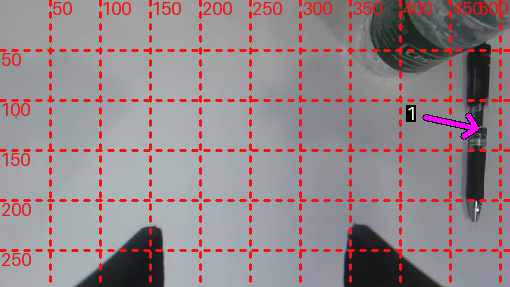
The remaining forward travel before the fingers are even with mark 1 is 21 cm.
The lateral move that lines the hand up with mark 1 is 17 cm to the right.
